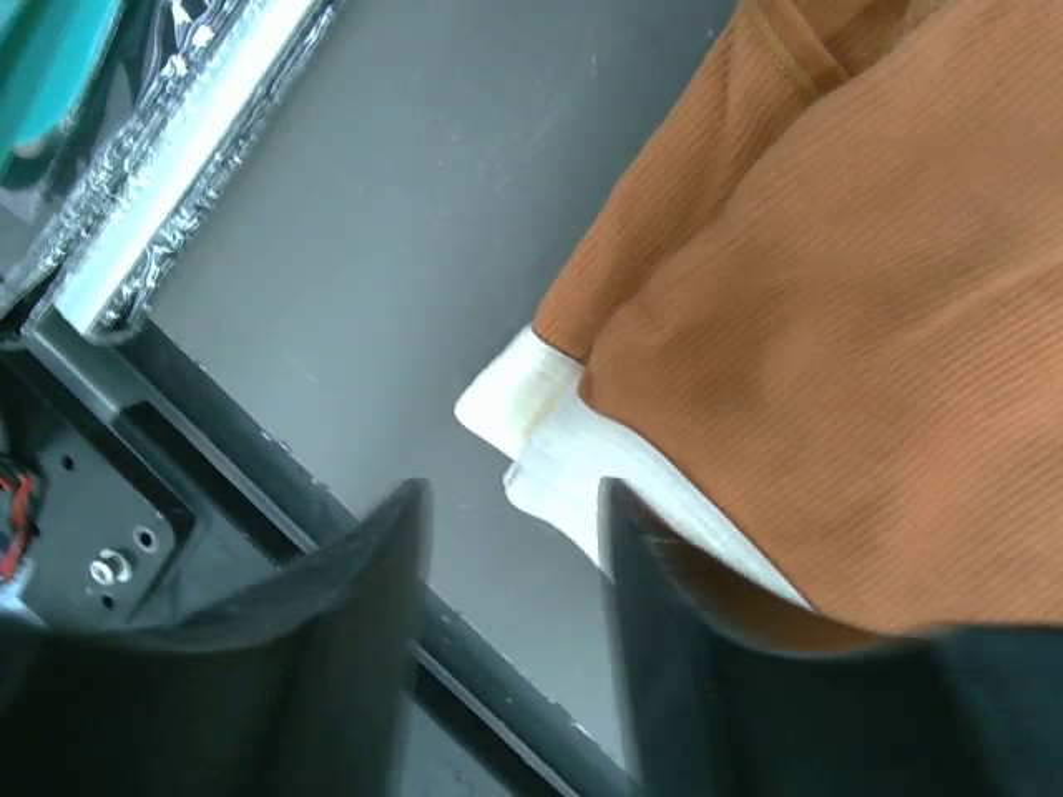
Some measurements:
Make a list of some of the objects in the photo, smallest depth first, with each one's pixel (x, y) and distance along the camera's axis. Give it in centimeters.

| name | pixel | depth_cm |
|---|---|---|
| brown cloth | [827, 289] | 13.7 |
| silver foil-wrapped bar | [125, 224] | 19.0 |

